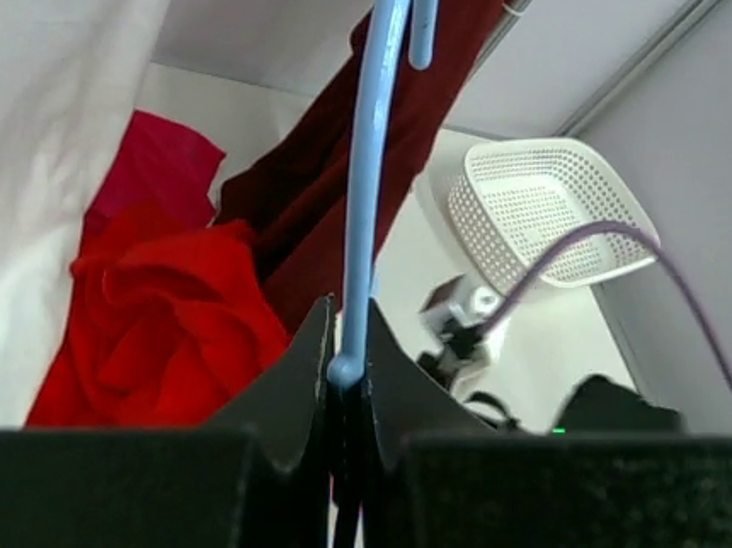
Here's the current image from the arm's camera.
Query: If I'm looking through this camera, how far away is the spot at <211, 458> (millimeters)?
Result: around 34 mm
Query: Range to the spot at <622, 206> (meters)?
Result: around 1.082 m
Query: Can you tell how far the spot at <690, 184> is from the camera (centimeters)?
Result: around 101.7 cm
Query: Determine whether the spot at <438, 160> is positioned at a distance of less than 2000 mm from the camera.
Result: yes
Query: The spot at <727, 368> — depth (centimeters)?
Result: around 93.9 cm
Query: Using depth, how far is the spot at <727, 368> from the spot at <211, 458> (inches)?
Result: around 41.2 in
